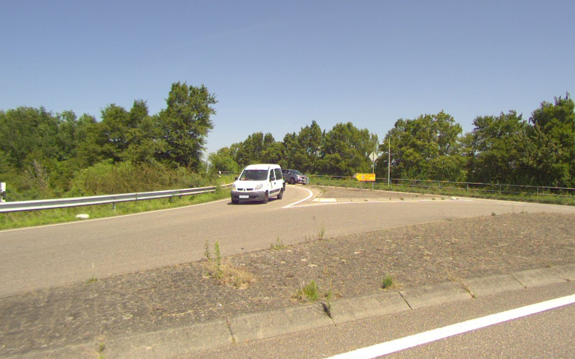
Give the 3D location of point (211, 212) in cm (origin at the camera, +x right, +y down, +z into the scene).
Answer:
(-254, 107, 1272)

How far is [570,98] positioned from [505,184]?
372 inches

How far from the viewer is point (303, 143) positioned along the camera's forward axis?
61.6 meters

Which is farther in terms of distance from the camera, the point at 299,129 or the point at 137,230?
the point at 299,129

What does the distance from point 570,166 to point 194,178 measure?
105 feet

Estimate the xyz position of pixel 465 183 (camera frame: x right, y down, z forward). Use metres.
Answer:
(17.91, 0.33, 38.61)

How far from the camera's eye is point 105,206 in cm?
1429

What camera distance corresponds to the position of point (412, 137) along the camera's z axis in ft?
150

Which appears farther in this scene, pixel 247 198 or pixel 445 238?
pixel 247 198

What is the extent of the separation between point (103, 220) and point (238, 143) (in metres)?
67.5

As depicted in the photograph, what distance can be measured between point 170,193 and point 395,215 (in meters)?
10.2

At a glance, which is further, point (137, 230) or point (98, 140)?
point (98, 140)

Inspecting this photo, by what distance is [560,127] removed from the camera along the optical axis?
33539 millimetres

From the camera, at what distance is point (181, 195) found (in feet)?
65.0

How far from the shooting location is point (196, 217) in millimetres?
11514

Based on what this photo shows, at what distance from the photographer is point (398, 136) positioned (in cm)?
4682

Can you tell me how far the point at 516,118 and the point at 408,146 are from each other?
11.0 metres

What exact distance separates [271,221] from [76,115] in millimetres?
66591

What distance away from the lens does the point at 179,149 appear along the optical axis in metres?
35.4

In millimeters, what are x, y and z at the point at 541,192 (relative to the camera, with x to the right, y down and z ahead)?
(21842, 1051, 33204)

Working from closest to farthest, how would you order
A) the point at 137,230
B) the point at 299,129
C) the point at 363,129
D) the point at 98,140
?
1. the point at 137,230
2. the point at 98,140
3. the point at 363,129
4. the point at 299,129

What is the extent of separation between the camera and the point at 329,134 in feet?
187

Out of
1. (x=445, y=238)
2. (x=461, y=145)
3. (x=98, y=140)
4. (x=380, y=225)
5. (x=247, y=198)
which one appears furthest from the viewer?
(x=461, y=145)
